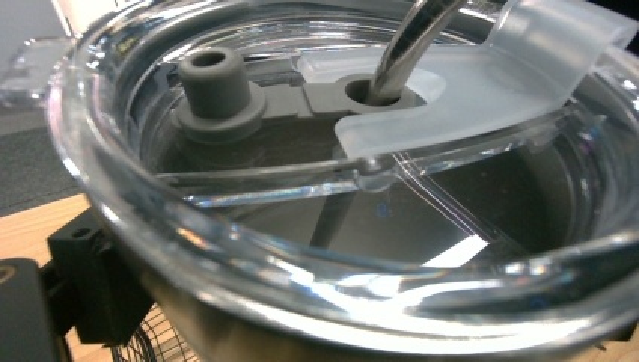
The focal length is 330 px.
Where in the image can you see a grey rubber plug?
(214, 80)

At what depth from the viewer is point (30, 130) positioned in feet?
4.271

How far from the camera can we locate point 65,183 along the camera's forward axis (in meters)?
1.140

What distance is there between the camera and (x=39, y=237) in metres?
0.287

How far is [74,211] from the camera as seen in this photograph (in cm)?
31.0

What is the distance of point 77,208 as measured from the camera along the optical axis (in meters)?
0.312

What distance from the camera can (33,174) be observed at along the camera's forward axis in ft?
3.780

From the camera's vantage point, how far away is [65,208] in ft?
1.020

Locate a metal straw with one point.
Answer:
(410, 46)
